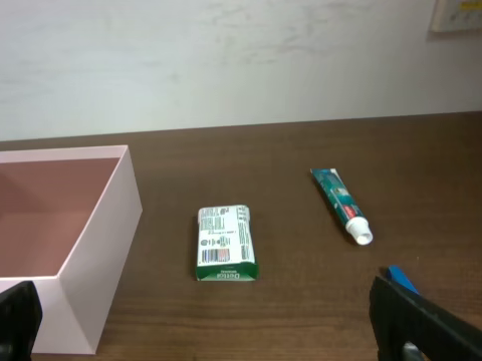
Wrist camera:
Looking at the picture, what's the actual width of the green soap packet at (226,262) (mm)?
Roughly 51 mm.
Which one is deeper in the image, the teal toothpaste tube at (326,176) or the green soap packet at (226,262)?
The teal toothpaste tube is the more distant one.
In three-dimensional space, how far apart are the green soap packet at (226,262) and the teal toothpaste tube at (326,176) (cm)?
Roughly 20.1 cm.
